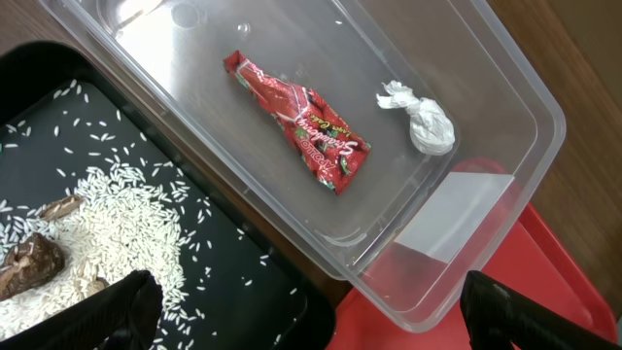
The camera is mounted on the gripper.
Which is more near to the fingers, the white tissue @ (432, 137) or the red snack wrapper @ (333, 149)? Answer: the red snack wrapper
which direction should the robot hand go, and how much, to face the shallow black rectangular tray @ (254, 312) straight on
A rough figure will do. Answer: left 4 centimetres, down 13 centimetres
Report fingertip-to-red tray @ (532, 265) range. A rough figure will do. Answer: 34 centimetres
The shallow black rectangular tray @ (254, 312): how far in front of the fingers, along the direction the hand points? A rough figure will do. Answer: 10 centimetres
